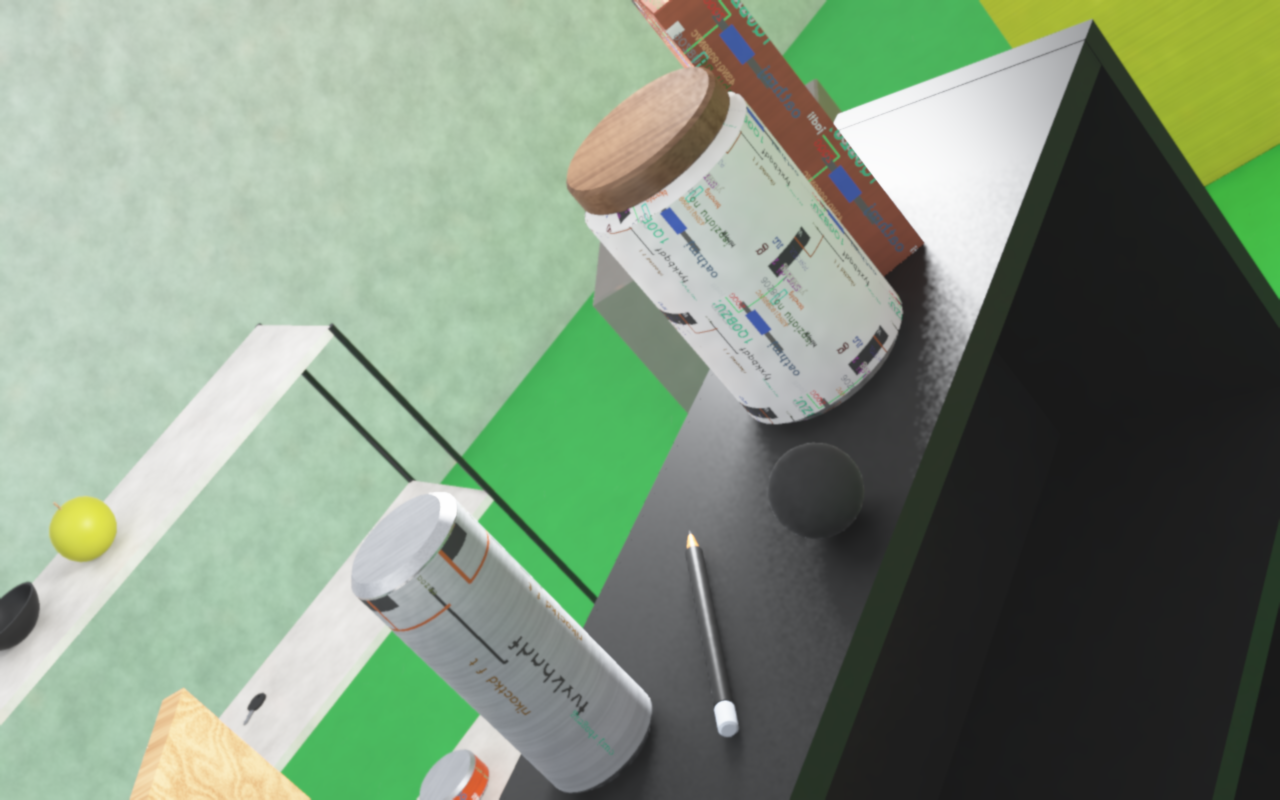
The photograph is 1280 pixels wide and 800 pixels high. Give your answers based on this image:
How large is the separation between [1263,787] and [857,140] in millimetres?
506

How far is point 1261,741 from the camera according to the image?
1307mm

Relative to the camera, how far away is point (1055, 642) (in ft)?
3.626

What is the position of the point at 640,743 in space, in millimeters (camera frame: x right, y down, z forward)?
(0, 138, 819)

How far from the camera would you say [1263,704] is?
1.328 m

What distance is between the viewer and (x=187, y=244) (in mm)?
4108

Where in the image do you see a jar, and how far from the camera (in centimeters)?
(735, 247), 86.8 centimeters

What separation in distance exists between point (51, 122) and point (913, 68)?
1.812 metres

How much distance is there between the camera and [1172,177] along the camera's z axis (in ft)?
3.471

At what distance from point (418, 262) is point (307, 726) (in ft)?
7.596

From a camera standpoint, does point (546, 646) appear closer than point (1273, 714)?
Yes

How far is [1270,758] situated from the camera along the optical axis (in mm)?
1292

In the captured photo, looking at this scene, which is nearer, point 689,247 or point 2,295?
point 689,247

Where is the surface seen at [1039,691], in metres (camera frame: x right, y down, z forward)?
(0.213, 0.156, 1.086)

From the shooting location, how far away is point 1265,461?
1.102 meters

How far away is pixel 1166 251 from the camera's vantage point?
1097mm

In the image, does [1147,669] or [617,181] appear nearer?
[617,181]

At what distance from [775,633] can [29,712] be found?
134.32 inches
